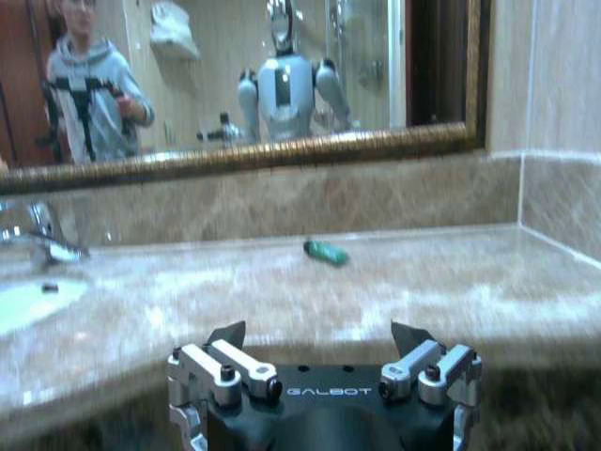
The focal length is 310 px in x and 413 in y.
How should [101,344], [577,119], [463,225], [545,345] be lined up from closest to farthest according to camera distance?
[545,345] → [101,344] → [577,119] → [463,225]

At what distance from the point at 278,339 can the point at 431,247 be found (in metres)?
0.375

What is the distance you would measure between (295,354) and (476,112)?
0.567 m

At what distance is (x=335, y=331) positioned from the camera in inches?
15.17

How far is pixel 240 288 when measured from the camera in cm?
52.3

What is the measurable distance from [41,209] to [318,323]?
28.61 inches

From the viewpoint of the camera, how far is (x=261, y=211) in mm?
753

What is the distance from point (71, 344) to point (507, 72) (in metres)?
0.881

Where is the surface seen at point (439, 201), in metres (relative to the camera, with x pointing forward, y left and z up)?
(0.696, -0.308, 0.056)

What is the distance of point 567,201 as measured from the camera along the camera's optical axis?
543 mm

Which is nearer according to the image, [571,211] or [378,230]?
[571,211]

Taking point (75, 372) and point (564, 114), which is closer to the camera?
point (75, 372)

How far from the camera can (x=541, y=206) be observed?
2.016 ft

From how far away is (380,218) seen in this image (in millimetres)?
713

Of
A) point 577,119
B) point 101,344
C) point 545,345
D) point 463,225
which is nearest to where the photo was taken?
point 545,345

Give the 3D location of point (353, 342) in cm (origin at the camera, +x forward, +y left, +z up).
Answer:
(36.5, -5.9, -9.7)

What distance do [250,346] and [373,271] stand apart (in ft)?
0.833

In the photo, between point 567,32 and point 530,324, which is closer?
point 530,324

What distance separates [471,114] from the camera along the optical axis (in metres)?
0.656

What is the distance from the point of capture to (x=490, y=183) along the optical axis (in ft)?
2.241

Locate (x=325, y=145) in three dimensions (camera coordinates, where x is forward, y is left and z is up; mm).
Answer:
(689, -47, 150)

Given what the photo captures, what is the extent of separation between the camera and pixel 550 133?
1.964 ft

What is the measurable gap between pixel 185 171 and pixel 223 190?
100 mm
